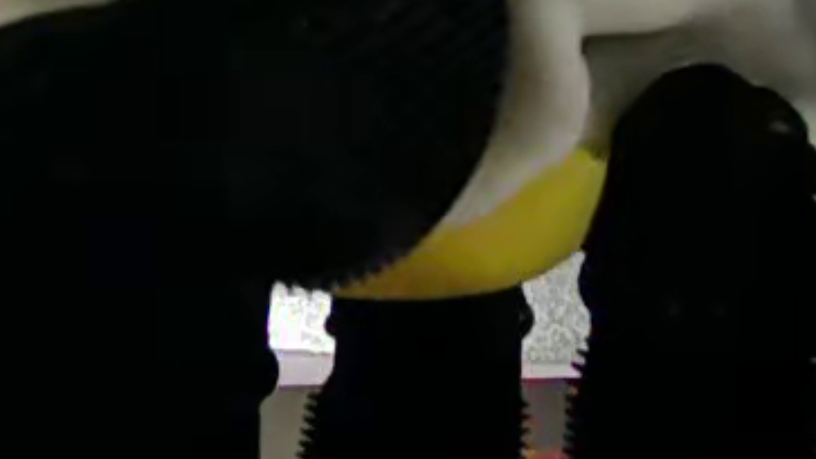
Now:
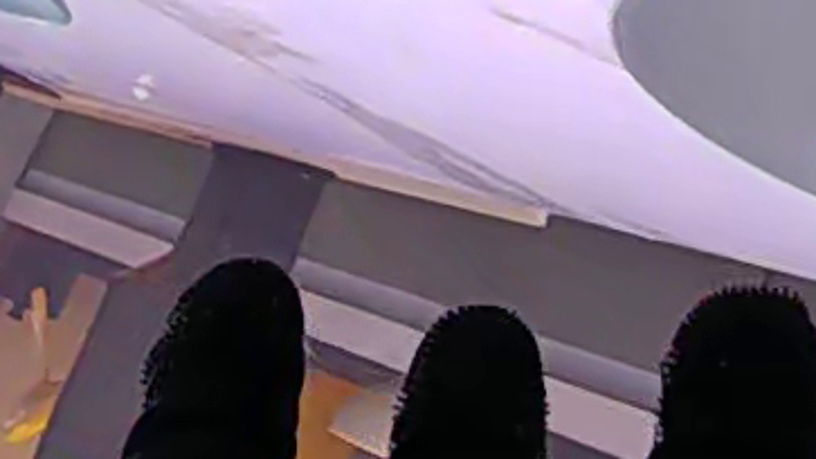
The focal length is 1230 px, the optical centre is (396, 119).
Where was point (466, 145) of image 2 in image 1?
out of view
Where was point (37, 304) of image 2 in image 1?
out of view
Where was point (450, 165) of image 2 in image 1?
out of view
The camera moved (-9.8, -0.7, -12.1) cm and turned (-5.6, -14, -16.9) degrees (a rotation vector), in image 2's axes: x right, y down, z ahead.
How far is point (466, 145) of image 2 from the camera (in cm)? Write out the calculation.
Match in image 1: out of view, so can't triangulate
Estimated depth ~ 57.3 cm
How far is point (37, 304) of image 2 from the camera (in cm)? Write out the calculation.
Match in image 1: out of view, so can't triangulate
Estimated depth ~ 96.4 cm
